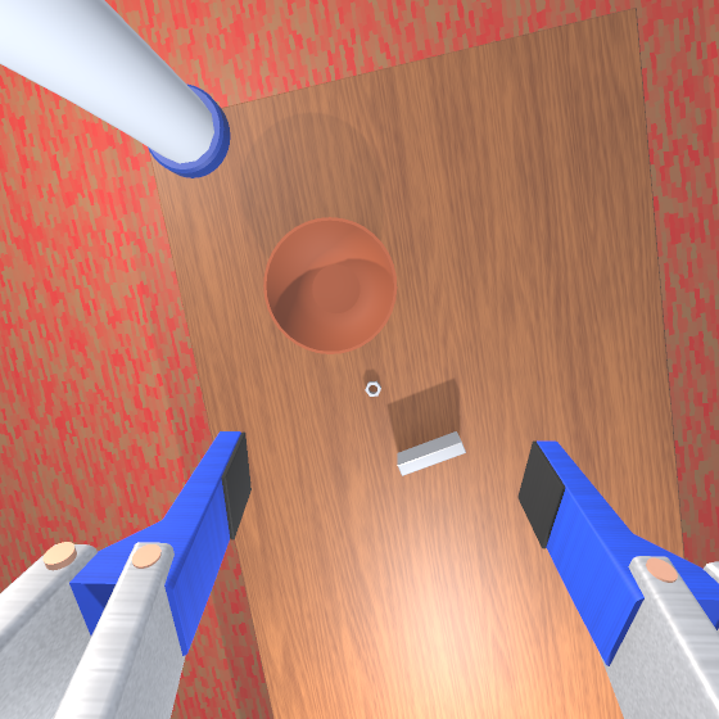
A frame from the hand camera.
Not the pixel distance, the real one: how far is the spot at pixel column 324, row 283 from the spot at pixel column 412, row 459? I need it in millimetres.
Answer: 217
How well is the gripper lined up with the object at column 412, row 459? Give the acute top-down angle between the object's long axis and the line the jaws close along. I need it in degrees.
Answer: 25
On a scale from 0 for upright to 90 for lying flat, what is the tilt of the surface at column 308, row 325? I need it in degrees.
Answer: 40
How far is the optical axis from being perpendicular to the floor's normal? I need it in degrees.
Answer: 81
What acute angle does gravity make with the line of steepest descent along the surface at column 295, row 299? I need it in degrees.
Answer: 46
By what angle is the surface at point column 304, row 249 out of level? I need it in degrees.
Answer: 53
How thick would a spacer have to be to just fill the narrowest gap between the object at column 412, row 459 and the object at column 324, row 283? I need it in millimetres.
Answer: 135
